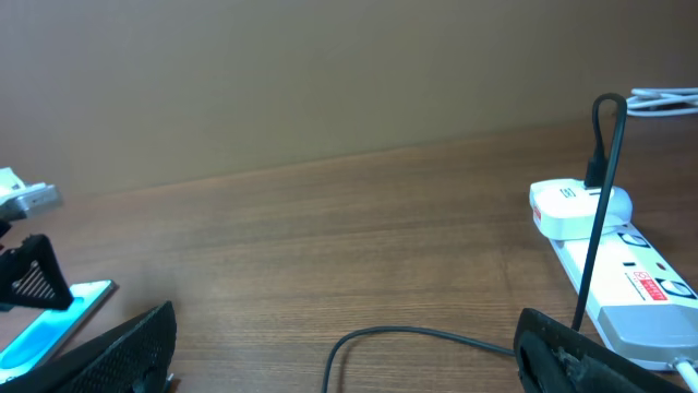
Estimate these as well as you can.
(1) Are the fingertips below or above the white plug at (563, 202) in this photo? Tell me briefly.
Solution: The fingertips appear below the white plug at (563, 202) in the photo.
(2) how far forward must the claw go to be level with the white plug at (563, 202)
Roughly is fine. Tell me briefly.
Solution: It's 196 millimeters.
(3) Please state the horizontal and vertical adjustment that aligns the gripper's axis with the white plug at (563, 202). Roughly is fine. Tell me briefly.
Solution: Shift 182 millimeters right and 57 millimeters down.
